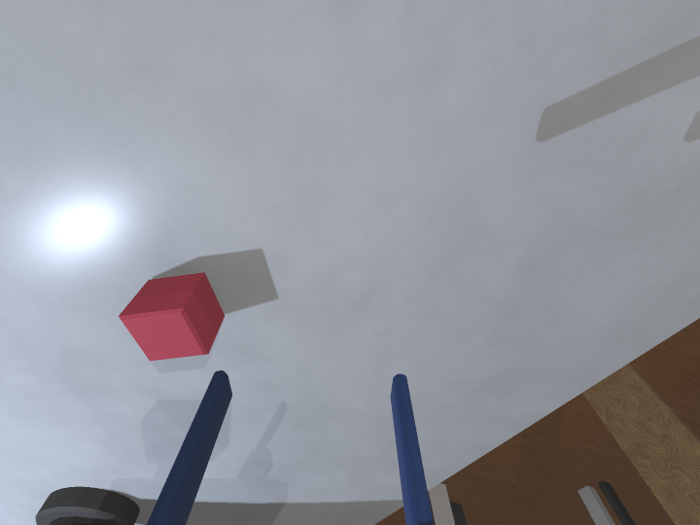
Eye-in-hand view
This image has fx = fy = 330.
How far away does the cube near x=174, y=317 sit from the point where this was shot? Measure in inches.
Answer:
Approximately 6.5 inches
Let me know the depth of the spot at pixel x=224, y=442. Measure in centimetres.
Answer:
Approximately 29.3 centimetres
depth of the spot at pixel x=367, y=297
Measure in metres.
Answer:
Approximately 0.206 metres
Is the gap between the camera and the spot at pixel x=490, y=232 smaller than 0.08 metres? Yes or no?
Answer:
No
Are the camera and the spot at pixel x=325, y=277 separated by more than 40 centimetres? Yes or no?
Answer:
No
